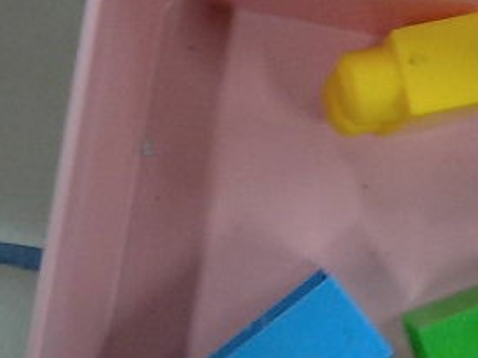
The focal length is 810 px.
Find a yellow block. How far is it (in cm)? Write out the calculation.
Location: (447, 63)
Edge pixels: (400, 28), (425, 114)
Apparent size = √((425 - 400)² + (114 - 28)²) = 90 px
Physical size ≈ 3.2 cm
Depth = focal length × physical size / apparent size = 810 × 3.2 / 90 = 28.8 cm
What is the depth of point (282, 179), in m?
0.330
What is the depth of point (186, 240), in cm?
32.5
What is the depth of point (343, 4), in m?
0.307
